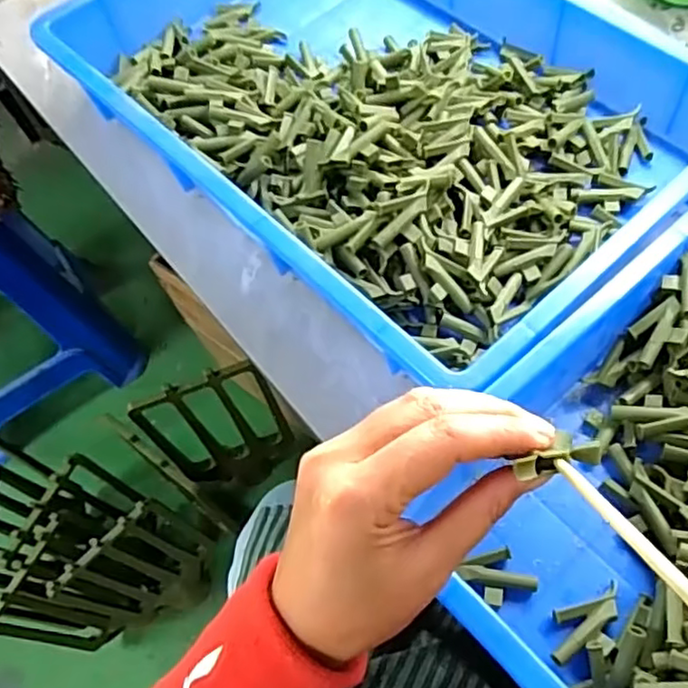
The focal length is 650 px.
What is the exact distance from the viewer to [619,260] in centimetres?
44.2

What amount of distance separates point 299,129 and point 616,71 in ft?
0.97

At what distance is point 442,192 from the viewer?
53.7 centimetres

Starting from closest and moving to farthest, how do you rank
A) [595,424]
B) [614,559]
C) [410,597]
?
[410,597]
[614,559]
[595,424]

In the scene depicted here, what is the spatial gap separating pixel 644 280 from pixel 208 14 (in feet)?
1.85

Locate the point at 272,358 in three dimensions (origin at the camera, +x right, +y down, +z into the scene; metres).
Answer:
(-0.054, 0.015, 0.532)

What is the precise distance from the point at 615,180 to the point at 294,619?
473 mm

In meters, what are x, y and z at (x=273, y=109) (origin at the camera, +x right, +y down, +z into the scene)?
(-0.060, -0.217, 0.648)

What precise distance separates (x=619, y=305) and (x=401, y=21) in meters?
0.44

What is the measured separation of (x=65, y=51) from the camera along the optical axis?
0.63 m

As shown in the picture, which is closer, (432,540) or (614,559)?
(432,540)

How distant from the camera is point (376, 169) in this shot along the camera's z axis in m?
0.55

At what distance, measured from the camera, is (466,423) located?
0.765 ft

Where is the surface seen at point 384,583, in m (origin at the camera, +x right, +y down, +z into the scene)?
(0.016, 0.092, 0.237)

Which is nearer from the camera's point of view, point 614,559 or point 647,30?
point 614,559

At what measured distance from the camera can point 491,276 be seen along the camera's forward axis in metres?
0.51

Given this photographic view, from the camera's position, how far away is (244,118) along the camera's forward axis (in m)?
0.62

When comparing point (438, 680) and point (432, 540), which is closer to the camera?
point (432, 540)

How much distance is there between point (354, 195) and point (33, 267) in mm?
788

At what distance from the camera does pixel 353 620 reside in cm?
24.0

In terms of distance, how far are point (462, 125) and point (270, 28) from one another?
0.28 m

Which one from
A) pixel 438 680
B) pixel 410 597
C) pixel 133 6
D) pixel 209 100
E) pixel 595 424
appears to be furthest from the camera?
pixel 133 6

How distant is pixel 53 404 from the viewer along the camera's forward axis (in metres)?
1.41
